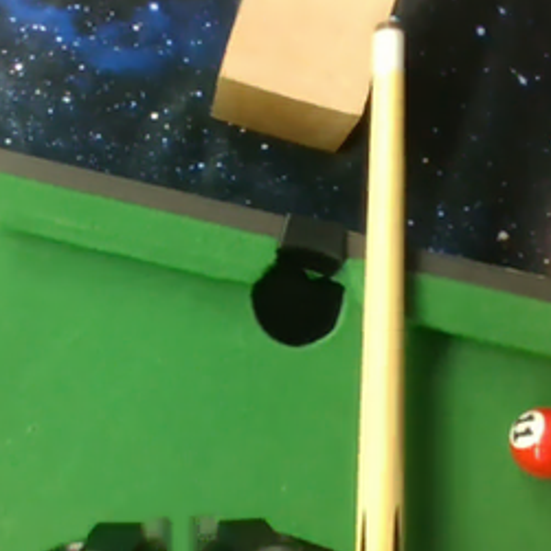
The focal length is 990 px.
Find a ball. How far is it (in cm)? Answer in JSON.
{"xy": [547, 435], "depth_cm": 34.9}
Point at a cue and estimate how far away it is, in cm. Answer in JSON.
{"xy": [385, 222], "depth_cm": 35.3}
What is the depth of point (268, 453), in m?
0.368
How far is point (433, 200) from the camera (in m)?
0.439
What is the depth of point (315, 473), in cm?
36.8
